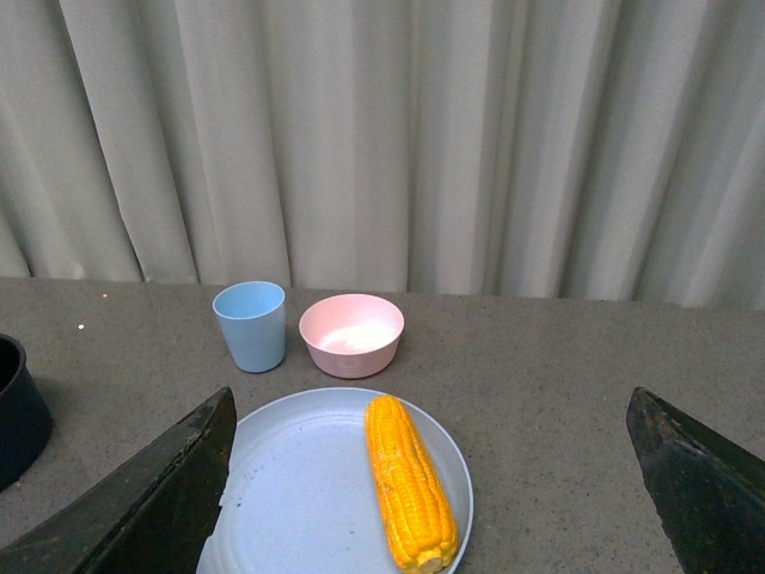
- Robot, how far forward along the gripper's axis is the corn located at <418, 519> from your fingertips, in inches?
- 5.1 inches
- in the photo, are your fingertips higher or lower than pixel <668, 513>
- higher
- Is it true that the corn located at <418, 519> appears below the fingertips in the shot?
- yes
